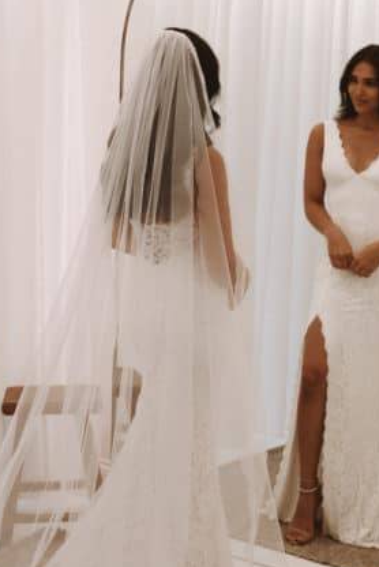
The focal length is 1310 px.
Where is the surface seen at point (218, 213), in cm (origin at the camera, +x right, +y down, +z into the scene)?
(7, -16, 298)

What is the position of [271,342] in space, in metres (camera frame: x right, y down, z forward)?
(0.24, 0.17, 3.88)

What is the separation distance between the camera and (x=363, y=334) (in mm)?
3737

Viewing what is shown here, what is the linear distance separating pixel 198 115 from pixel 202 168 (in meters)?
0.12

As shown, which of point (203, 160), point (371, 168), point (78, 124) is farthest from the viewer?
point (78, 124)

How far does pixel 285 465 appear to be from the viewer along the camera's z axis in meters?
3.82

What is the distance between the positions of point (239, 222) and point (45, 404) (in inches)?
43.7

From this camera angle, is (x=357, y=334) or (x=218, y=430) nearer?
(x=218, y=430)

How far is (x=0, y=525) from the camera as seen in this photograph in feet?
9.63

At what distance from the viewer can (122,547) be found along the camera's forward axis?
2895 mm

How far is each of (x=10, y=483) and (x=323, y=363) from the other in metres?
1.18

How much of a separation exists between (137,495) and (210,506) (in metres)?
0.19

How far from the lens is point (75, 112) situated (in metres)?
4.42

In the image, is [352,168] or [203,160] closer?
[203,160]

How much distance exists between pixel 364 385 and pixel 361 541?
0.45 meters

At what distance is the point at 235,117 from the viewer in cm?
388

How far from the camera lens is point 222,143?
3.89m

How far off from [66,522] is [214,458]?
36 cm

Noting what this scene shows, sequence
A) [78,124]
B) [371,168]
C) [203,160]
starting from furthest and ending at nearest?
[78,124] > [371,168] > [203,160]

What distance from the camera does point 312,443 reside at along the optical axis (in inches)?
151

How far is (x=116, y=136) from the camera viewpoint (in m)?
2.95

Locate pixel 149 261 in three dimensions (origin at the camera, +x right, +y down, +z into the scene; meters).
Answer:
(-0.09, -0.05, 2.94)

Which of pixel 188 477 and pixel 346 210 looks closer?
pixel 188 477
